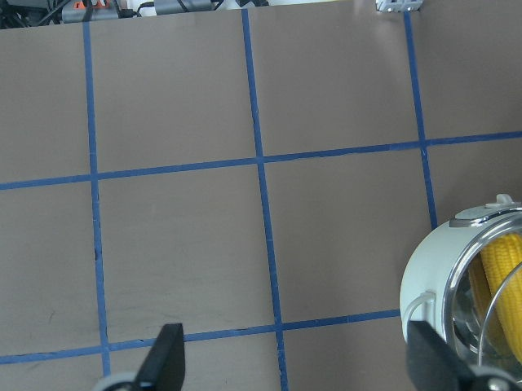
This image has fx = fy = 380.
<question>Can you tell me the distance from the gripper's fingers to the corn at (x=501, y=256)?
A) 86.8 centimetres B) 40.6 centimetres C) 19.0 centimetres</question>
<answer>B) 40.6 centimetres</answer>
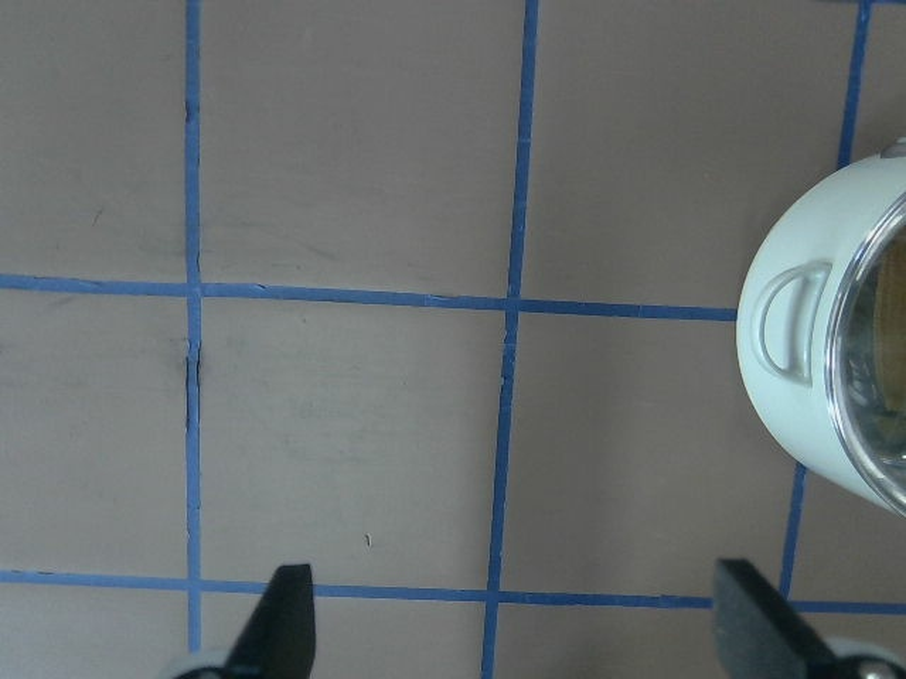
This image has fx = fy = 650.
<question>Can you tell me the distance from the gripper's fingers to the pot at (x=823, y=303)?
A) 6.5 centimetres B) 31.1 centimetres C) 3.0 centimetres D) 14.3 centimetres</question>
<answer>B) 31.1 centimetres</answer>
